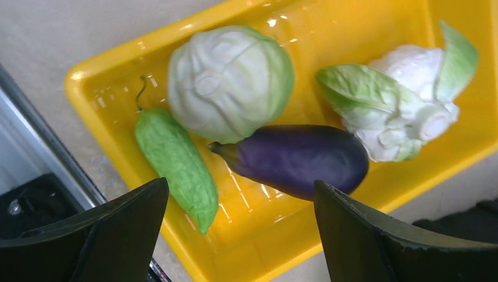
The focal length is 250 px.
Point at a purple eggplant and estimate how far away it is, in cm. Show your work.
Pixel: (289, 155)
Endpoints: (226, 162), (368, 162)
Apparent size = 368 − 226 = 142 px
Actual size ≈ 13.2 cm
Depth = focal length × actual size ÷ apparent size = 250 × 13.2 ÷ 142 = 23.2 cm
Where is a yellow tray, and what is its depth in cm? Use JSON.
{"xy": [262, 238], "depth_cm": 28.6}
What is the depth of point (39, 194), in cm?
23.3
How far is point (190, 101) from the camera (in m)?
0.170
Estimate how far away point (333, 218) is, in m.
0.109
